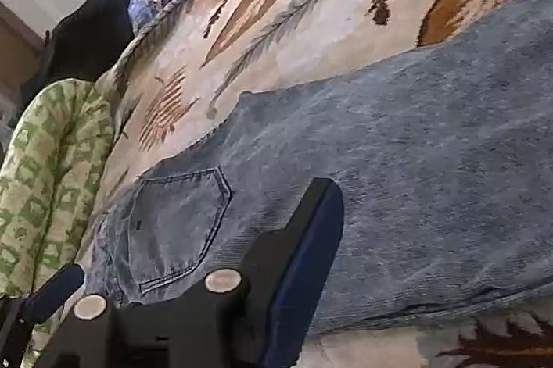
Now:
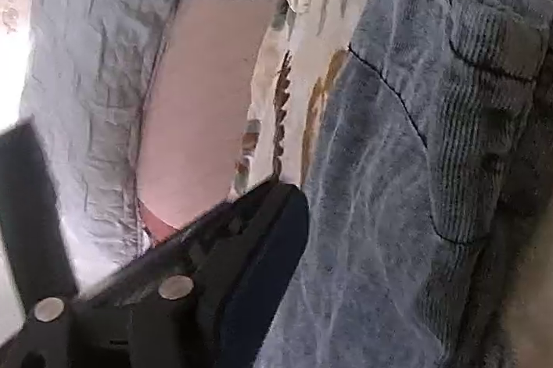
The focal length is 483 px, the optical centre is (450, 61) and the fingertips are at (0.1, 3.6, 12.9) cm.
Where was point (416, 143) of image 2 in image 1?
out of view
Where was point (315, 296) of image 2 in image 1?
[464, 98]
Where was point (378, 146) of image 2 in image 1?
out of view
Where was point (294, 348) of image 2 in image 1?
[381, 129]
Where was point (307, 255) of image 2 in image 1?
[479, 60]
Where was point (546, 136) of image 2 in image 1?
out of view
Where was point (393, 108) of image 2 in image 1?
out of view
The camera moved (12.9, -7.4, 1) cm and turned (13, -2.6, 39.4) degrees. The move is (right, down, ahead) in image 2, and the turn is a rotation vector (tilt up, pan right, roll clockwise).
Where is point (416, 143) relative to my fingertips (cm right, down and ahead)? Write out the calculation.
Match in image 1: out of view, so can't triangulate
Depth ≈ 18.1 cm
Right of the camera = (x − centre x) × depth / focal length = (416 − 450) × 18.1 / 483 = -1.3 cm
Down from the camera = (y − centre y) × depth / focal length = (143 − 61) × 18.1 / 483 = 3.1 cm
From the fingertips = (right, down, depth) − fingertips = (-1.3, 3.1, 18.1) − (0.1, 3.6, 12.9) = (-1.4, -0.5, 5.2) cm
Would closing now pinch that exact spot? no
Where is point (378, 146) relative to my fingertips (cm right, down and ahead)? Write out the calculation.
Match in image 1: out of view, so can't triangulate
Depth ≈ 21.9 cm
Right of the camera = (x − centre x) × depth / focal length = (378 − 450) × 21.9 / 483 = -3.3 cm
Down from the camera = (y − centre y) × depth / focal length = (146 − 61) × 21.9 / 483 = 3.9 cm
From the fingertips = (right, down, depth) − fingertips = (-3.3, 3.9, 21.9) − (0.1, 3.6, 12.9) = (-3.4, 0.3, 9.0) cm
Would closing now pinch that exact spot? no
